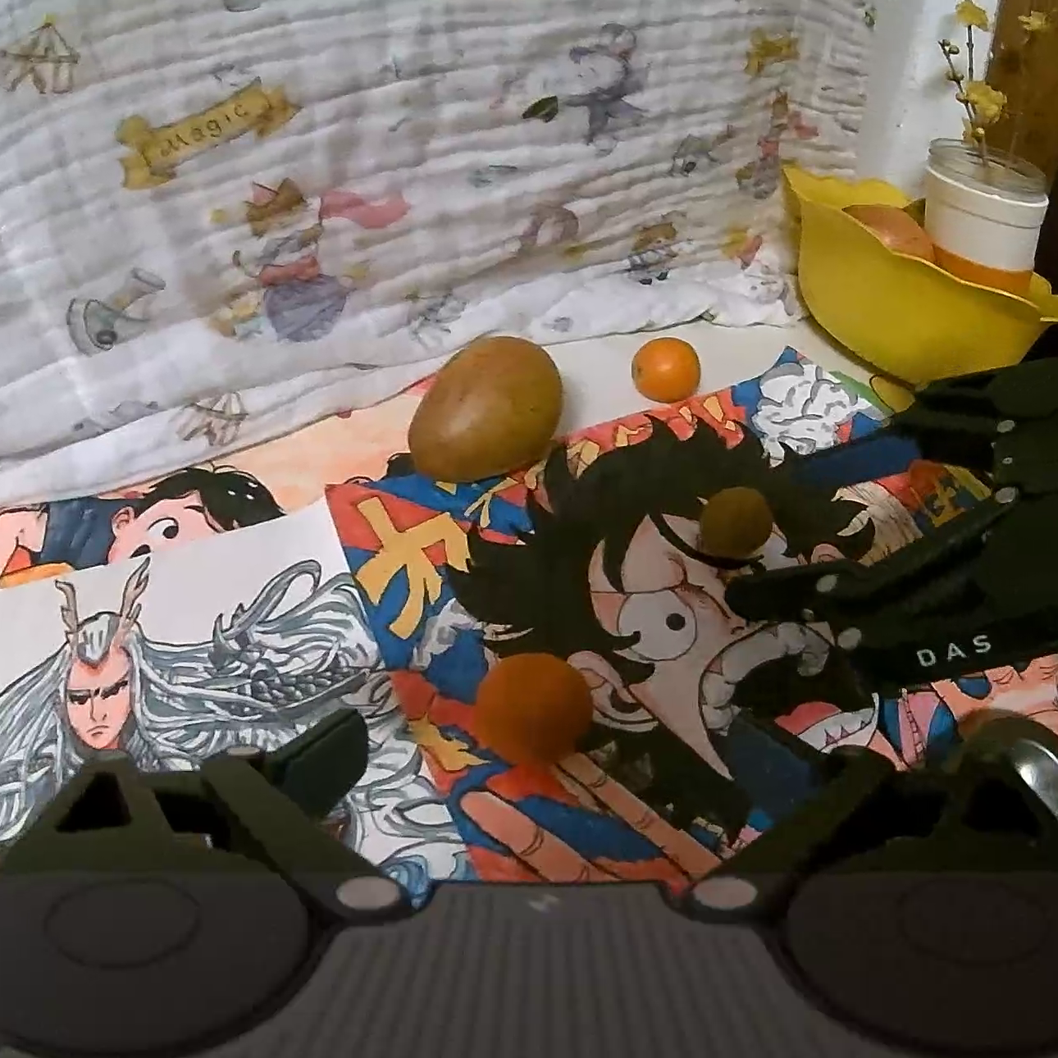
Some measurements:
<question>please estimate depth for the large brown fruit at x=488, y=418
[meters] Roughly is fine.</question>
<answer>0.23</answer>
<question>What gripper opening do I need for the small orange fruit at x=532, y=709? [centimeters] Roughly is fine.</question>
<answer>3</answer>
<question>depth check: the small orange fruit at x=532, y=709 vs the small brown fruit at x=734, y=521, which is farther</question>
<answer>small brown fruit</answer>
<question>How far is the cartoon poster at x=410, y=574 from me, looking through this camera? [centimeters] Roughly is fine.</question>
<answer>22</answer>
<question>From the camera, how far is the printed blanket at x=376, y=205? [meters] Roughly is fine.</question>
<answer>0.22</answer>
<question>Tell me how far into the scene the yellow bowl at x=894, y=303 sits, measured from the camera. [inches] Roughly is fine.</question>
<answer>11</answer>
